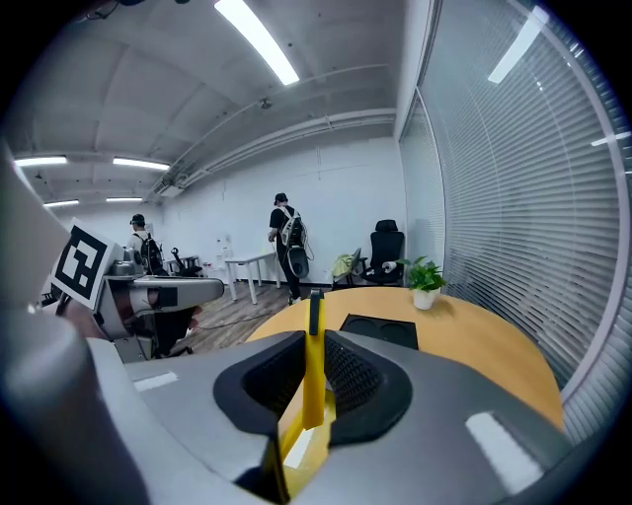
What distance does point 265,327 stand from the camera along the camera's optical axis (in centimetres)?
51.7

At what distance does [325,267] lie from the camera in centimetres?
269.4

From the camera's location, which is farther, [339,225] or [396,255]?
[339,225]

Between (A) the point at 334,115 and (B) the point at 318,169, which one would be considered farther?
(B) the point at 318,169

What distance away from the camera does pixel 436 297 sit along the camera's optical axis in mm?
610

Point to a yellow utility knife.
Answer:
[312, 367]

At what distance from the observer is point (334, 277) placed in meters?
2.105

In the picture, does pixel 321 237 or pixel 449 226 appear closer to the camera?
pixel 449 226

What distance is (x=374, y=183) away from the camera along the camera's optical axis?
7.047ft

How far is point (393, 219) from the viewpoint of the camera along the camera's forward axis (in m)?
2.119

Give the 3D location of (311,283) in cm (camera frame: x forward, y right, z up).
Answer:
(283.9, -9.7, -56.3)

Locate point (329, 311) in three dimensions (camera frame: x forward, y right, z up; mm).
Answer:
(623, 55, -247)

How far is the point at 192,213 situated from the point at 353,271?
15.335ft

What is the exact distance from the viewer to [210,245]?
3.442 metres

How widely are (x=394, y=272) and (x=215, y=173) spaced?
177.87 inches

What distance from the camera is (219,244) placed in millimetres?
3123

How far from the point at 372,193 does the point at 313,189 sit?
1.014 meters

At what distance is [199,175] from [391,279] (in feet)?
14.534
